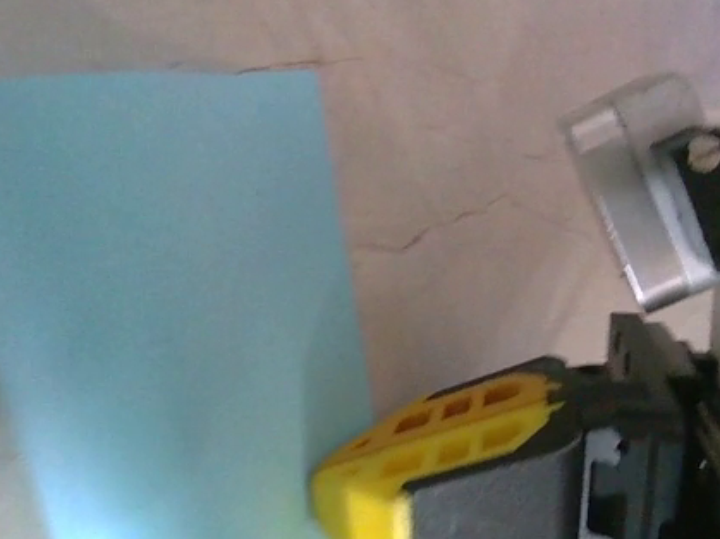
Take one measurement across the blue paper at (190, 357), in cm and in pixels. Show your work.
Physical size ~ 8.1 cm
Opposite edges: (11, 411), (353, 308)
Size in the image = sqrt((353 - 11)**2 + (411 - 308)**2) = 357 px
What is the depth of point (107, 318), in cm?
12.7
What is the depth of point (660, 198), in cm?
11.9
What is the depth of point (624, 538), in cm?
14.1
